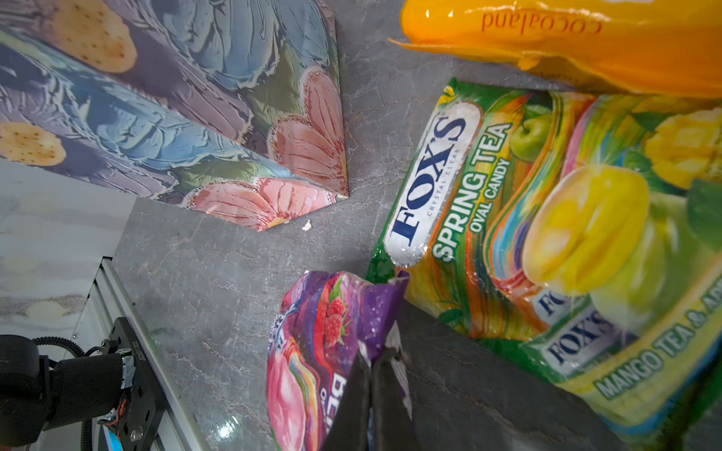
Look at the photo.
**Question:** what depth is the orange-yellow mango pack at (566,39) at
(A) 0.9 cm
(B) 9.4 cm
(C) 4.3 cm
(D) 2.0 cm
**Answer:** B

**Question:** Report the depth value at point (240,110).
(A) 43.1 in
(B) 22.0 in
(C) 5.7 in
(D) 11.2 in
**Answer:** C

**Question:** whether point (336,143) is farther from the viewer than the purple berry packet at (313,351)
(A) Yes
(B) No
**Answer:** A

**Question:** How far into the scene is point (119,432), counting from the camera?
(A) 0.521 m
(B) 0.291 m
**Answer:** B

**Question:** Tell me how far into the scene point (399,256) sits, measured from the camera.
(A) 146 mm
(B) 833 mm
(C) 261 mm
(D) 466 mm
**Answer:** A

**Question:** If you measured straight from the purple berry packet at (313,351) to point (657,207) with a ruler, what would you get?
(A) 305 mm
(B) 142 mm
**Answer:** B

